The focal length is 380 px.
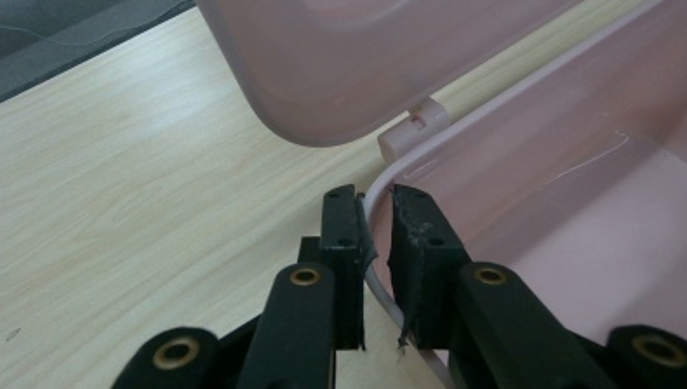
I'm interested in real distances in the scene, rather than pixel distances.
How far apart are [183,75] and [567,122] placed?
0.275 metres

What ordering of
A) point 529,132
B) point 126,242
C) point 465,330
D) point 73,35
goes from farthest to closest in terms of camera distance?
point 73,35 > point 126,242 > point 529,132 > point 465,330

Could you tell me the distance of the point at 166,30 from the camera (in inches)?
13.05

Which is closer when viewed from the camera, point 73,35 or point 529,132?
point 529,132

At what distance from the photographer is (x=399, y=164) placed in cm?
10.4

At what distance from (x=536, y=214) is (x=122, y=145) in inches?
11.19

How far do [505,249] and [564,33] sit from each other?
20.2cm

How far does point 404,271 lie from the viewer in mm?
87

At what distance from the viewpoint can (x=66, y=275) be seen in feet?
0.756

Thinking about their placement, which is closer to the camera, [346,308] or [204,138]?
[346,308]

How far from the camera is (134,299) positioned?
0.723 ft

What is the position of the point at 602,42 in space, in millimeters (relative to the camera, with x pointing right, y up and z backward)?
(90, 53, -129)

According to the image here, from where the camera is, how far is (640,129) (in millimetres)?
232

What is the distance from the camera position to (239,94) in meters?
0.288

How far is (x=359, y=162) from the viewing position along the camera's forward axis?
25.1cm

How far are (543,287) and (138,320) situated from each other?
8.88 inches

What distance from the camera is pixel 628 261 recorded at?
0.203 meters

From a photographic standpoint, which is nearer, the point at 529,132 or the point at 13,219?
the point at 529,132

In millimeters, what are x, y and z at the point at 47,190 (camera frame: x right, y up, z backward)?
(-207, 3, -261)

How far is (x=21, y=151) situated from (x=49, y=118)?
0.032m

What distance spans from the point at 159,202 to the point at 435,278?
22.4 centimetres

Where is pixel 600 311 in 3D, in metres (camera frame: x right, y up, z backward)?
(0.133, -0.060, -0.194)

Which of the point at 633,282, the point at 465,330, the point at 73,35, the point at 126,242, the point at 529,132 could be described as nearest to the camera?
the point at 465,330
